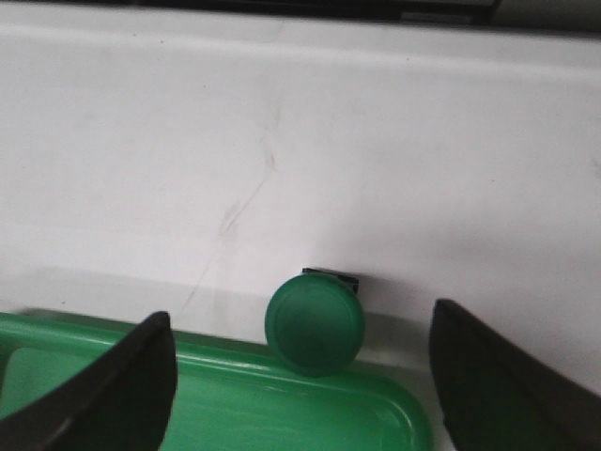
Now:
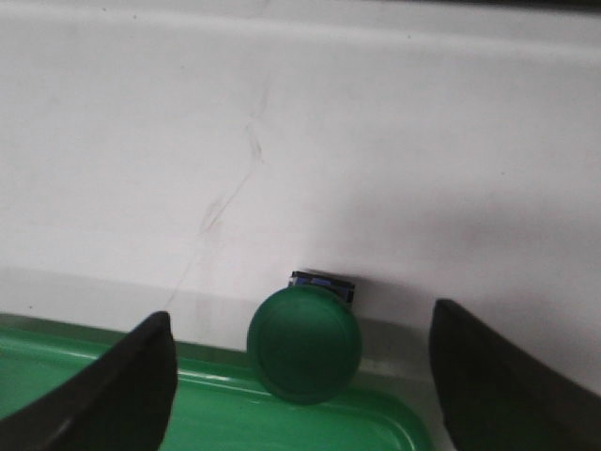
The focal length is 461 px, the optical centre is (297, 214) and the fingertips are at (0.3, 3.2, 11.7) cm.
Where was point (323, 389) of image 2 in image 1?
[331, 363]
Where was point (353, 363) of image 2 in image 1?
[357, 341]
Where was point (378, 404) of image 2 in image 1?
[379, 386]
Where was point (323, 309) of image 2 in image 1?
[331, 293]
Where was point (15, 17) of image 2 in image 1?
[54, 41]
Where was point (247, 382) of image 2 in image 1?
[261, 367]
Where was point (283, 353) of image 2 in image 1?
[296, 330]
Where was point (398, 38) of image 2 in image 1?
[398, 61]
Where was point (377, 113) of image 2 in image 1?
[380, 129]
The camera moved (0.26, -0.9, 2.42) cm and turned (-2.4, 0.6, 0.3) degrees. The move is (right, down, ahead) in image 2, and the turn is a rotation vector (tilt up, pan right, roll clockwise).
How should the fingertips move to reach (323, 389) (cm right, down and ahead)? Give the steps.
Match in image 1: (331, 363)
Lens distortion: small
Without the rotation = (331, 363) rotated by (2.4, -0.6, -0.3) degrees = (326, 342)
Disparity in y = 342 - 389 = -47 px
Pixels from centre = 342 - 214 = 128 px
Depth = (focal length * move down - pixels from centre * move ahead) / disparity = (461 * (-0.9) - 128 * 2.42) / (-47) = (-414.9 - 309.76) / (-47) = -724.66 / (-47) = 15.4 cm
Right of the camera = (x - centre x) * depth / focal length = (323 - 297) * 15.4 / 461 = 0.9 cm
Down from the camera = (y - centre y) * depth / focal length = (389 - 214) * 15.4 / 461 = 5.8 cm
From the fingertips = (right, down, depth) - fingertips = (0.9, 5.8, 15.4) - (0.3, 3.2, 11.7) = (0.6, 2.6, 3.7) cm
If I closed now, would that point be between the fingertips? no
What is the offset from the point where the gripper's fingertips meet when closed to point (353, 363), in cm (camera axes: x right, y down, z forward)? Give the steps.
Match in image 1: (357, 341)
Lens distortion: small
Without the rotation = (357, 341) rotated by (2.4, -0.6, -0.3) degrees = (352, 320)
Disparity in y = 320 - 363 = -43 px
Pixels from centre = 320 - 214 = 106 px
Depth = (focal length * move down - pixels from centre * move ahead) / disparity = (461 * (-0.9) - 106 * 2.42) / (-43) = (-414.9 - 256.52) / (-43) = -671.42 / (-43) = 15.6 cm
Right of the camera = (x - centre x) * depth / focal length = (353 - 297) * 15.6 / 461 = 1.9 cm
Down from the camera = (y - centre y) * depth / focal length = (363 - 214) * 15.6 / 461 = 5.0 cm
From the fingertips = (right, down, depth) - fingertips = (1.9, 5.0, 15.6) - (0.3, 3.2, 11.7) = (1.6, 1.8, 3.9) cm
If I closed now, would that point be between the fingertips? no
